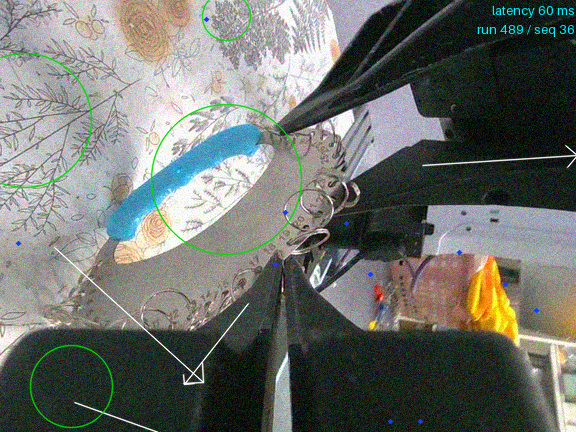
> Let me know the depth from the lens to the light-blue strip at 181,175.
215 millimeters.
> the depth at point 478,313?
737 millimeters.
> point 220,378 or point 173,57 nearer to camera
Point 220,378.
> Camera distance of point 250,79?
359 millimeters.
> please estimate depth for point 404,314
953 millimeters.
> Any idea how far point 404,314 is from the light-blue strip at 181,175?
877 millimeters.
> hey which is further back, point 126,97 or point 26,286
Point 126,97.
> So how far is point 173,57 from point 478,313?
750 millimeters.
